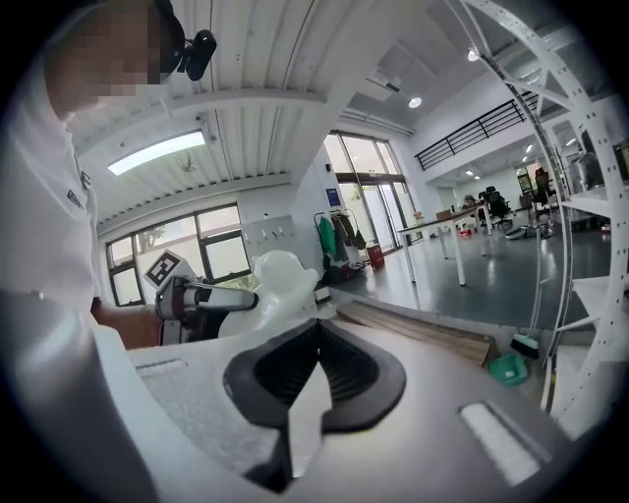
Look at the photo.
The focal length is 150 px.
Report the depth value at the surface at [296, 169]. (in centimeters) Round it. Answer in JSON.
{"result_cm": 250}
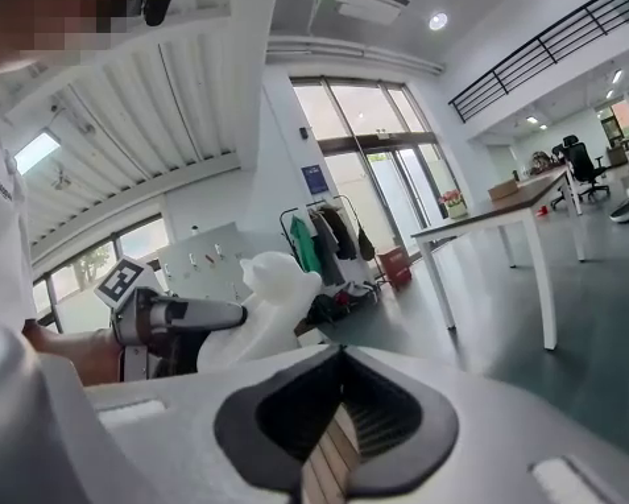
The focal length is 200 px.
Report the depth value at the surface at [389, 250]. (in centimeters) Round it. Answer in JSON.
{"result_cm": 262}
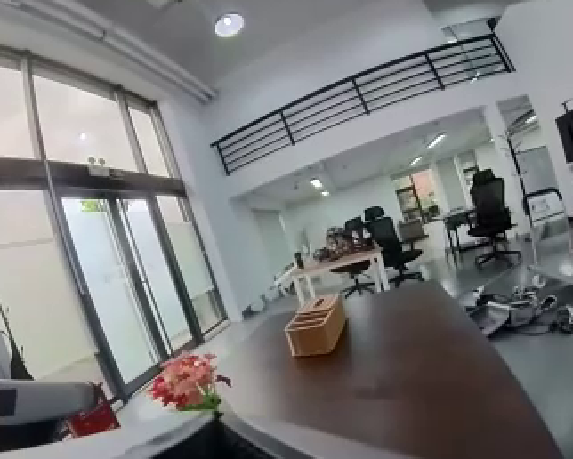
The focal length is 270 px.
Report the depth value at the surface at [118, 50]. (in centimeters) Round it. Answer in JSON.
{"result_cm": 325}
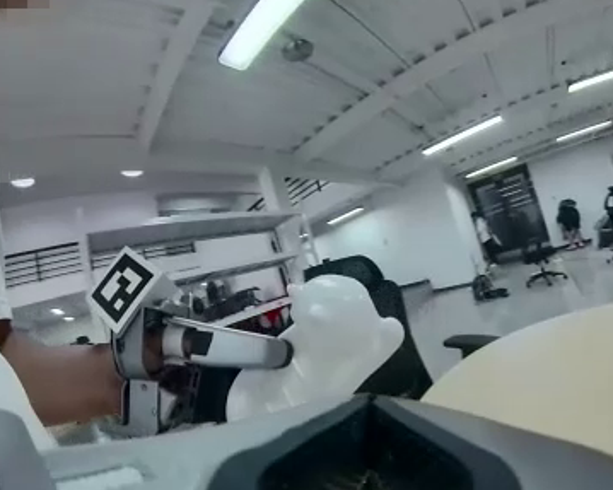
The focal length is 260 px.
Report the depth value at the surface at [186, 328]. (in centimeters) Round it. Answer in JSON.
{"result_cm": 23}
